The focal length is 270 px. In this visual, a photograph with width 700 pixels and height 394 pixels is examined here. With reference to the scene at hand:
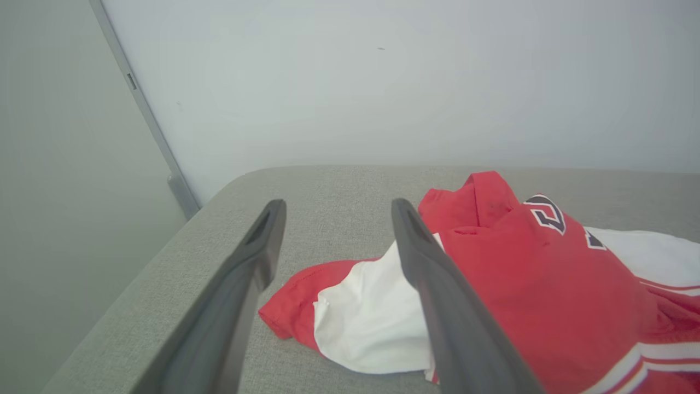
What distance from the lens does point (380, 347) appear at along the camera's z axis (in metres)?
0.20

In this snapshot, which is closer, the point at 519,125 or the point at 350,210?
the point at 350,210

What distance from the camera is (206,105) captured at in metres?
0.66

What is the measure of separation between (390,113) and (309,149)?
0.720ft

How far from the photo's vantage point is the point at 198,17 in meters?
0.54

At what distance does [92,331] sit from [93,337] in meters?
0.01

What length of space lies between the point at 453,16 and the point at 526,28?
0.433 ft

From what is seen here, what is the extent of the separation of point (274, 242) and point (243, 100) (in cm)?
63.2

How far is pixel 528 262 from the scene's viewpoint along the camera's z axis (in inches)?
7.29

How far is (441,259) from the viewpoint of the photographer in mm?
74

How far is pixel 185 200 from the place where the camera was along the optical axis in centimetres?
82.5

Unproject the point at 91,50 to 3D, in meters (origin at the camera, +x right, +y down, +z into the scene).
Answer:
(-0.539, -0.287, 0.531)

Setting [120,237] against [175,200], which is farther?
[175,200]

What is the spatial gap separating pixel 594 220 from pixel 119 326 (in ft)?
1.73

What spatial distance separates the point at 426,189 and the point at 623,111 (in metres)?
0.48

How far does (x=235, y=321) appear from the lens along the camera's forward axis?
2.51 inches

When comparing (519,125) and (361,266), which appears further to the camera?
(519,125)

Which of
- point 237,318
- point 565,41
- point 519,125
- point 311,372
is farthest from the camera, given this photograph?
point 519,125

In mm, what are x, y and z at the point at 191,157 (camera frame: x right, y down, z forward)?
(-452, -86, 765)

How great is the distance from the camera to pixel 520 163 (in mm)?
603

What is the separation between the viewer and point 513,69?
1.651 feet

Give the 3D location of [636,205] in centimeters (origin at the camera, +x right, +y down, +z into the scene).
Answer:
(34.8, 2.3, 30.7)

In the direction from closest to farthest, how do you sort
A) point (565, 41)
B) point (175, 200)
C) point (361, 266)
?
point (361, 266) < point (565, 41) < point (175, 200)
